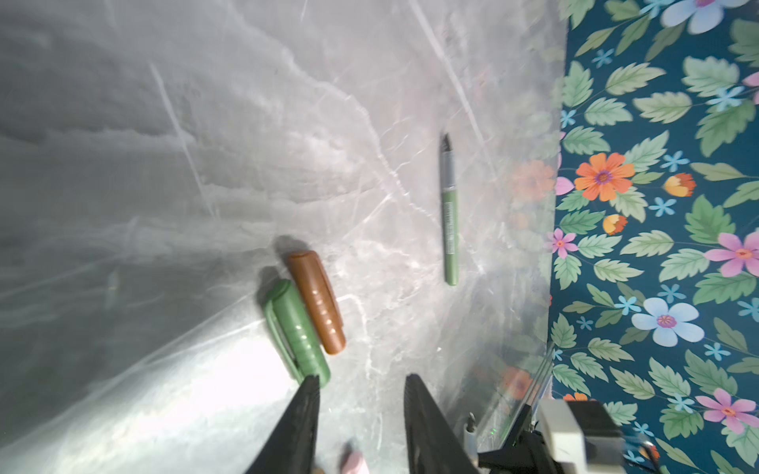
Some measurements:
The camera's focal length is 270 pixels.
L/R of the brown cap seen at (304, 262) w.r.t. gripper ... left
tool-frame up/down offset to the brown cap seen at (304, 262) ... 0.9 in up
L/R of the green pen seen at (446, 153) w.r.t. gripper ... right
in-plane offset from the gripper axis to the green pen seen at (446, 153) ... 2.8 in right / 2.0 in up
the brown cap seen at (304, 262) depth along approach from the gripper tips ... 1.8 in
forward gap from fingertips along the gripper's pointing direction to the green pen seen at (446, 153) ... 6.3 in
